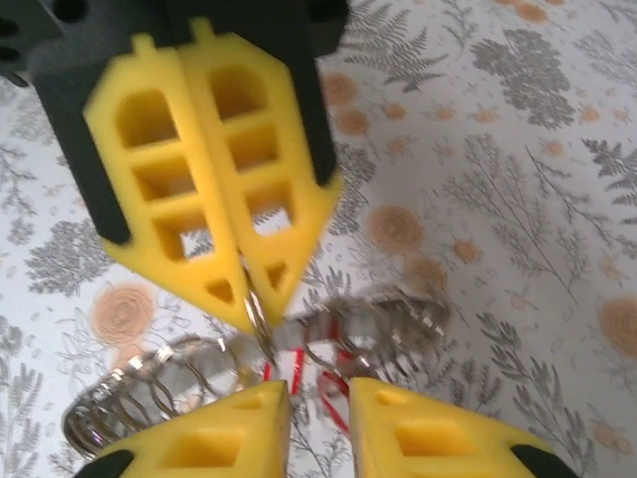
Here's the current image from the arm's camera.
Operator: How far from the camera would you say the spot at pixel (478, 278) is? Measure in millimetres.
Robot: approximately 305 millimetres
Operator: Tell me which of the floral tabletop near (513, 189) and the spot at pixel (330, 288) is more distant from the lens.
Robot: the floral tabletop near (513, 189)
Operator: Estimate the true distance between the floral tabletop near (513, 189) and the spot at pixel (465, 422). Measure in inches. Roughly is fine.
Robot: approximately 12 inches
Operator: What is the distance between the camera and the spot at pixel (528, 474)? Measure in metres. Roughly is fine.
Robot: approximately 0.06 metres
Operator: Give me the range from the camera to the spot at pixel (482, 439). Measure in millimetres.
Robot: approximately 65 millimetres
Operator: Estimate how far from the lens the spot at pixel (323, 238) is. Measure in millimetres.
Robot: approximately 315 millimetres
